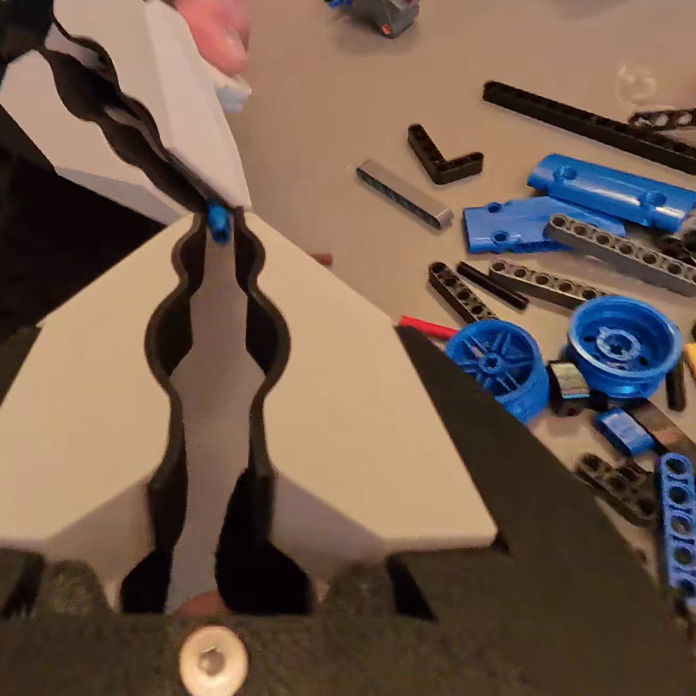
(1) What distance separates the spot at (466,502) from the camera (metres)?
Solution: About 0.075 m.
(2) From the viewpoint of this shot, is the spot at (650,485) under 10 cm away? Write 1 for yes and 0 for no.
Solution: 0
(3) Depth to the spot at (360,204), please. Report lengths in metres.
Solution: About 0.279 m.
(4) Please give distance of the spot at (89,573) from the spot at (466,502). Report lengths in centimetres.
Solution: About 4.4 cm.
